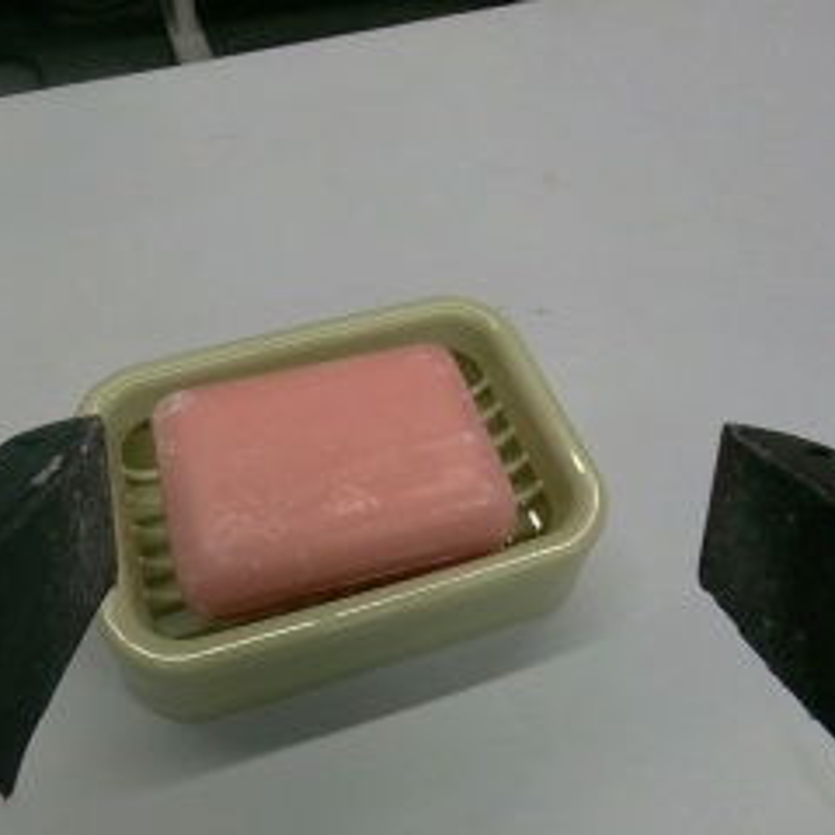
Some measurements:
Query: Would the pink soap bar go between two walls 10 centimetres apart? Answer yes or no.
Result: Yes
Query: Work out how far the soap dish is from the camera's viewpoint. In cm, please.
Result: Roughly 15.9 centimetres
Query: distance from camera to the pink soap bar? In cm, please.
Result: Roughly 16.5 centimetres
